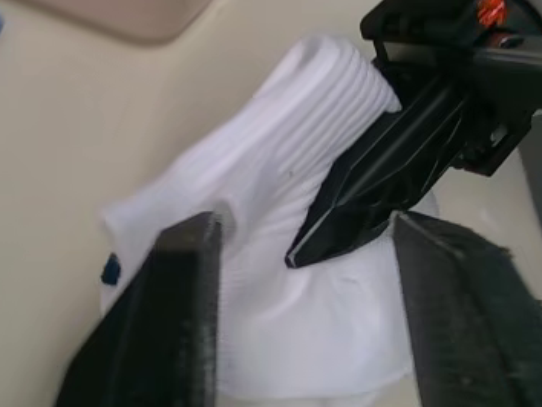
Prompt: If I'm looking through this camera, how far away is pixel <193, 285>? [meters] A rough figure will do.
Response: 0.07 m from the camera.

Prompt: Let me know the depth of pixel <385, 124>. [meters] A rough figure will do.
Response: Somewhere near 0.17 m.

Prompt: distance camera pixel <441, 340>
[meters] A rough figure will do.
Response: It's 0.08 m away.

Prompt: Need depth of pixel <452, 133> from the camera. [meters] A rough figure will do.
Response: Estimated at 0.17 m.

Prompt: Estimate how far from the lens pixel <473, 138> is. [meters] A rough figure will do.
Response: It's about 0.18 m away.

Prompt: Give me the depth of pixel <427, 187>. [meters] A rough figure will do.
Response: Looks like 0.17 m.

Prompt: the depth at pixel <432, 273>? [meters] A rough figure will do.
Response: 0.08 m.

